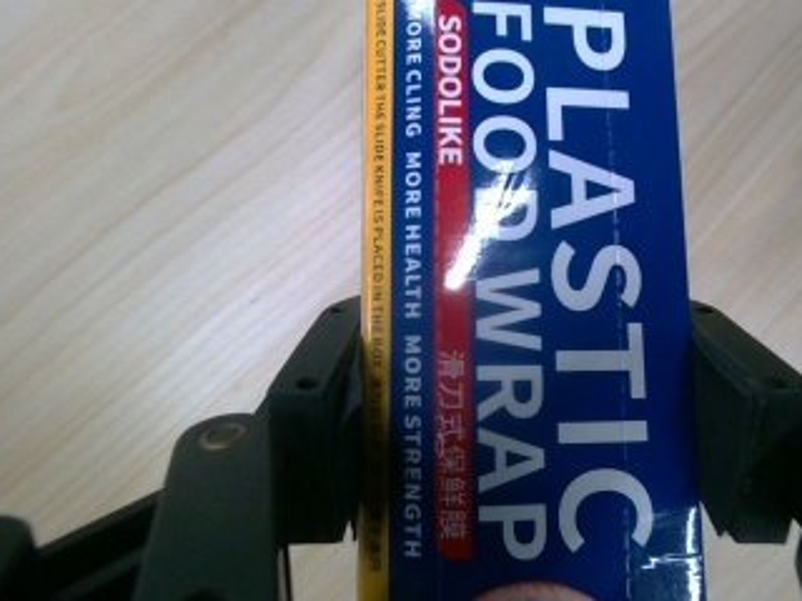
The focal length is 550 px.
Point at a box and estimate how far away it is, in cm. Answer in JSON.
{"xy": [530, 504], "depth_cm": 8.2}
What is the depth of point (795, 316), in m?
0.268
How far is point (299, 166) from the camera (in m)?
0.231
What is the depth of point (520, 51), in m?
0.093
